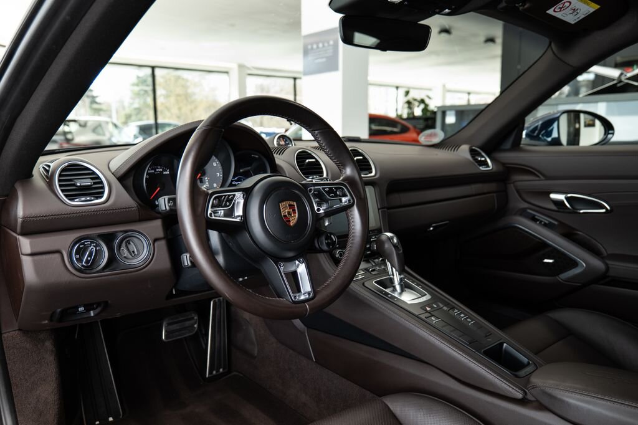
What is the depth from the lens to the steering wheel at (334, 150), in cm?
69.8
